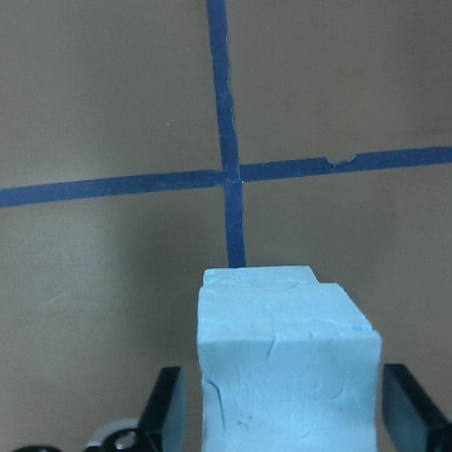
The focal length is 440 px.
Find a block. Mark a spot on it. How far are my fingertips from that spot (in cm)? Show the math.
Where the fingertips would meet: at (281, 384), depth ≈ 16.0 cm
Block: at (289, 350), depth ≈ 14.3 cm
Ahead = object depth − fingertip depth = 14.3 − 16.0 = -1.7 cm
Right of the fingertips ≈ 0.1 cm
Down from the fingertips ≈ -1.7 cm
Straight-line distance = √(ahead² + right² + down²) = √((-1.7)² + 0.1² + (-1.7)²) = 2.4 cm
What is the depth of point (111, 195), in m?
0.246
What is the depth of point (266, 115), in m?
0.241
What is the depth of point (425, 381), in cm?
27.0
